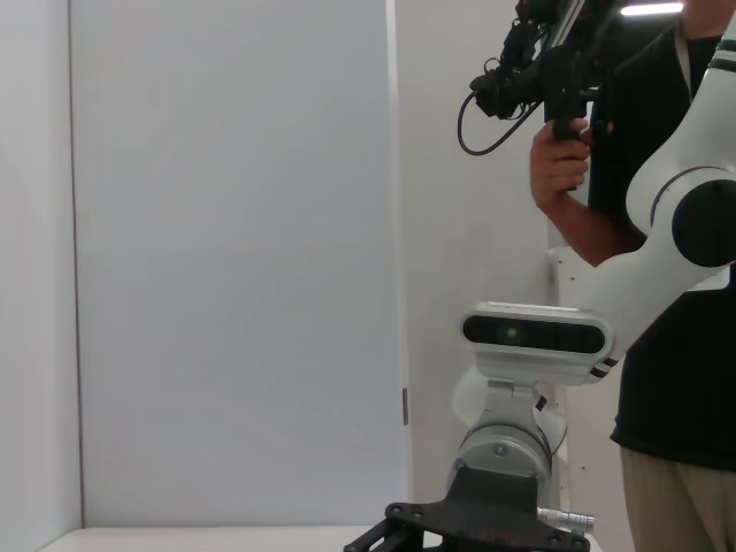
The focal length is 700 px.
Pixel (177, 263) closer than pixel (449, 359)?
Answer: yes
Estimate the real-world distance between pixel (177, 263) and pixel (673, 335). Roughly is fine.
Answer: 0.58 m
Tell me if pixel (189, 244) is beyond 2 m from the camera.
Answer: no
What's the camera's distance to pixel (673, 335)? Roughly is fine.
Answer: 0.83 m
Tell me how far into the scene pixel (137, 216) sits, measured from the camera. Roughly is fine.
Answer: 0.81 m
